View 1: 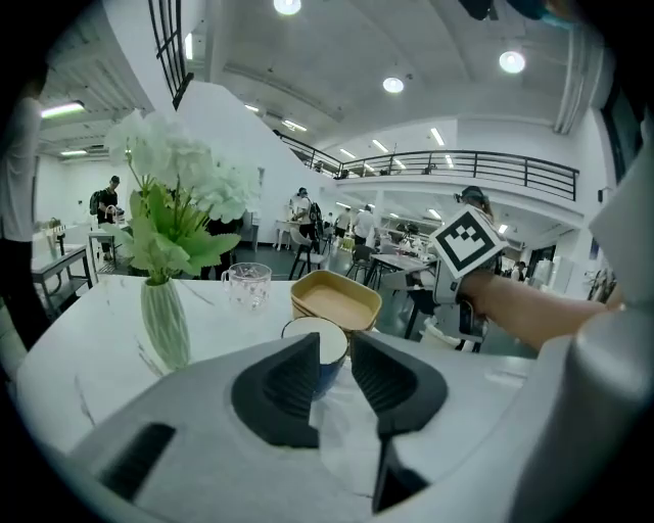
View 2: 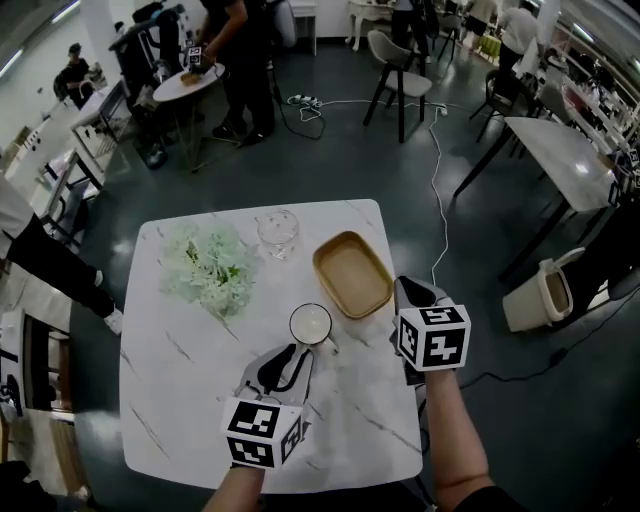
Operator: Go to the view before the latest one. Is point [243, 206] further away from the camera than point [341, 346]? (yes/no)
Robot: No
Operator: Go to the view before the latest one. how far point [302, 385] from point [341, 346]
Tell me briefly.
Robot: About 10.1 centimetres, straight-line.
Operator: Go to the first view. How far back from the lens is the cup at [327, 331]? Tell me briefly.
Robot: About 17.9 centimetres.
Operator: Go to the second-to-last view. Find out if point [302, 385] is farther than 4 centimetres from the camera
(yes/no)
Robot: Yes
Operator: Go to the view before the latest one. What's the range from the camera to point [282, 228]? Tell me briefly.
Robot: Estimated at 369.1 centimetres.
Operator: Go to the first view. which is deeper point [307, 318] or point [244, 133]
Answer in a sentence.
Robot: Point [244, 133] lies farther out.
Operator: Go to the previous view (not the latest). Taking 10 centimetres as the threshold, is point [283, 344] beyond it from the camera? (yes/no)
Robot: No
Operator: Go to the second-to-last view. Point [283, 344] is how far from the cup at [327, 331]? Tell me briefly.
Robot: 12.0 centimetres or so.
